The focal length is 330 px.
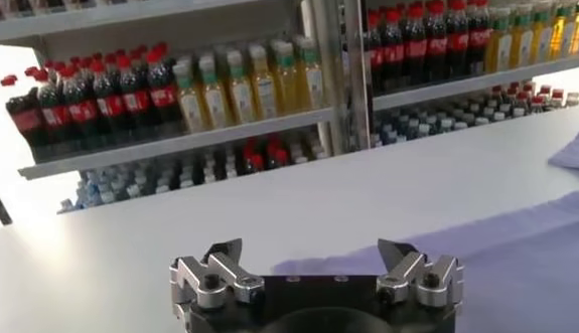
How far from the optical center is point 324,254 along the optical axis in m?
0.292

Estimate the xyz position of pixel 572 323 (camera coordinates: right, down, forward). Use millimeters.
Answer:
(172, 96, 201)

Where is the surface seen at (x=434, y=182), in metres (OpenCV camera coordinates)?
(0.162, 0.018, 0.370)

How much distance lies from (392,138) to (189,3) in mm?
732

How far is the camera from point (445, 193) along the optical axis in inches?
13.71

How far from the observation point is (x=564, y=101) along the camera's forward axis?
1.161 meters

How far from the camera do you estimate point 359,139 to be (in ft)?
3.027

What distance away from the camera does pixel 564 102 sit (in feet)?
3.816

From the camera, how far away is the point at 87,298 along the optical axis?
28.5cm

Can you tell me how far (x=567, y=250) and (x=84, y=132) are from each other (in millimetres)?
1024

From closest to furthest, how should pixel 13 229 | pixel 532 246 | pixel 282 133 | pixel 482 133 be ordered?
1. pixel 532 246
2. pixel 13 229
3. pixel 482 133
4. pixel 282 133

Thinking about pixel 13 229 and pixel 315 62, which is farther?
pixel 315 62

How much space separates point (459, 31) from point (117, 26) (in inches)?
43.37

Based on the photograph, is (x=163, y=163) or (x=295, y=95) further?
(x=163, y=163)

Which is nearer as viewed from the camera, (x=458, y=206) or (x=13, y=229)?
(x=458, y=206)

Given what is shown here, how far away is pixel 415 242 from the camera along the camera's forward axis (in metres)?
0.287

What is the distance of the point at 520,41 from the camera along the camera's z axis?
1.033 meters

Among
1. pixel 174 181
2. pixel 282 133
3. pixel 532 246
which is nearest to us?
pixel 532 246

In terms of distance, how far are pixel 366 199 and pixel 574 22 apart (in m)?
1.175

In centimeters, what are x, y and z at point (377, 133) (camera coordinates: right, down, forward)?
(31.3, -11.9, 118.6)

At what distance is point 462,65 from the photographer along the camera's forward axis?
103.8cm

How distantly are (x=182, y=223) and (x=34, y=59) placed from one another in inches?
51.57

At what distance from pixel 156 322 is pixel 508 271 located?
265mm
